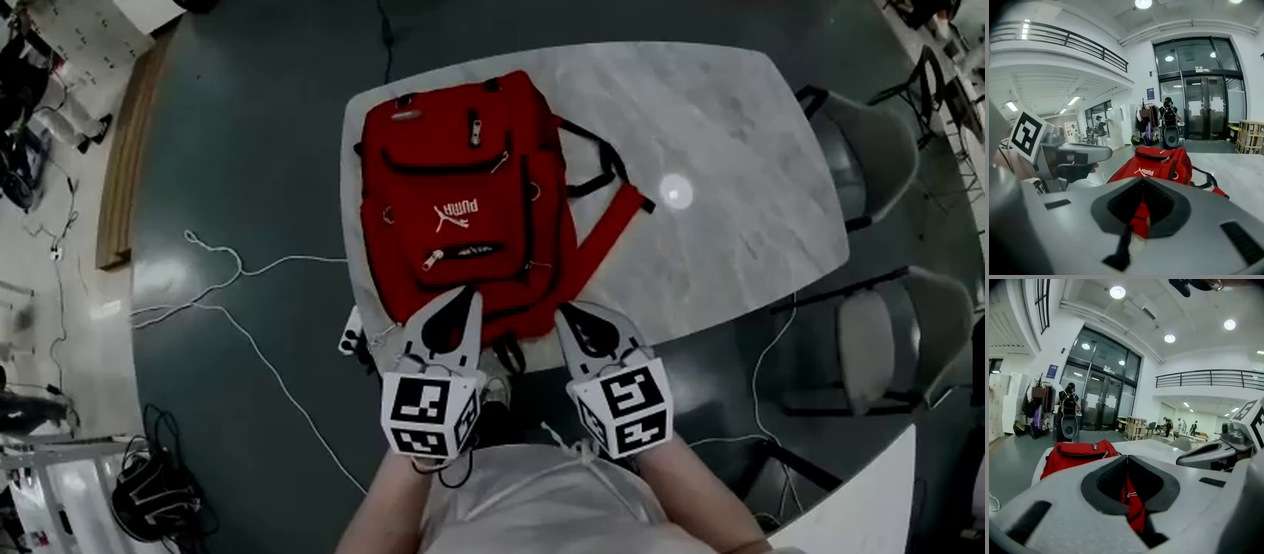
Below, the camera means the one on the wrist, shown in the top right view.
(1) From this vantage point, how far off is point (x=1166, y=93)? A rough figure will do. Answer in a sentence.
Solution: The estimated depth of point (x=1166, y=93) from the camera is 274 centimetres.
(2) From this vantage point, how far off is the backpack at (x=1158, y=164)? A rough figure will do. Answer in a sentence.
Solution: The estimated depth of the backpack at (x=1158, y=164) from the camera is 34 centimetres.
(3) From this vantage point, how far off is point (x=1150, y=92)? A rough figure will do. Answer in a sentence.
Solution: The estimated depth of point (x=1150, y=92) from the camera is 280 centimetres.
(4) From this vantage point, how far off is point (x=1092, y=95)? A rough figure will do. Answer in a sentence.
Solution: The estimated depth of point (x=1092, y=95) from the camera is 409 centimetres.
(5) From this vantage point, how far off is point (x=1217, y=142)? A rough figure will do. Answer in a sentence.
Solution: The estimated depth of point (x=1217, y=142) from the camera is 176 centimetres.
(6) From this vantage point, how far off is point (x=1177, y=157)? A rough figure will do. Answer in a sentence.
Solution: The estimated depth of point (x=1177, y=157) from the camera is 33 centimetres.
